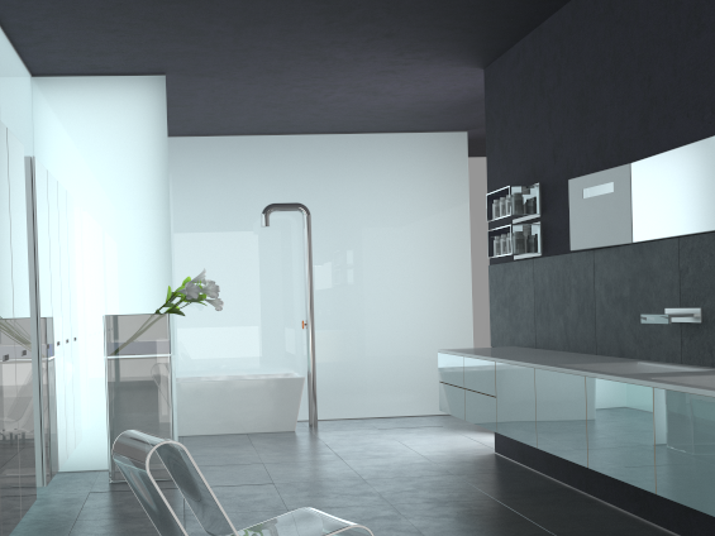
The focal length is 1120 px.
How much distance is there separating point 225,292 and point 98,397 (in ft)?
13.8

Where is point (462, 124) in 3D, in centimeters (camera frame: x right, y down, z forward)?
(134, -184, 1464)

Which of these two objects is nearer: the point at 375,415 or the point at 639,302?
the point at 639,302

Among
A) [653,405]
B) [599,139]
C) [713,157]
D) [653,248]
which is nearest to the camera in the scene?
[653,405]

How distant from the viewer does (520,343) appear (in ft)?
33.3

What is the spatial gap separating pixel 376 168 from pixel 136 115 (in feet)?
16.0

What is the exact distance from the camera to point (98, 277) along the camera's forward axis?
10589mm

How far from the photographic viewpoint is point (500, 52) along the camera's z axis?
10.5 meters

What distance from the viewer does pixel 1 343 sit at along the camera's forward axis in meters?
5.73

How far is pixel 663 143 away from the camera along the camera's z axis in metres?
7.22

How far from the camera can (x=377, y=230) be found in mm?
14935

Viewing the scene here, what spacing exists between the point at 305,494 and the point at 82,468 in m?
2.72

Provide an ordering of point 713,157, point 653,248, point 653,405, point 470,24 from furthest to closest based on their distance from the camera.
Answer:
point 470,24
point 653,248
point 713,157
point 653,405

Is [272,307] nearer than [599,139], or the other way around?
[599,139]

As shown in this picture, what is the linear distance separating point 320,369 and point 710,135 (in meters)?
8.77

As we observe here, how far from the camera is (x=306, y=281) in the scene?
46.0ft

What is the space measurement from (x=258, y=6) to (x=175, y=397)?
156 inches

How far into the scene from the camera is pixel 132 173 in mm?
10678

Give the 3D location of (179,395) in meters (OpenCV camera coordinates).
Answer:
(-2.14, 1.52, 13.27)

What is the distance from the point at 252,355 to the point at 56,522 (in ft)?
22.2

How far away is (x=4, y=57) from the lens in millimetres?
8914

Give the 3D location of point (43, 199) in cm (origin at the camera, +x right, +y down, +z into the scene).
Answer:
(-221, -49, 782)
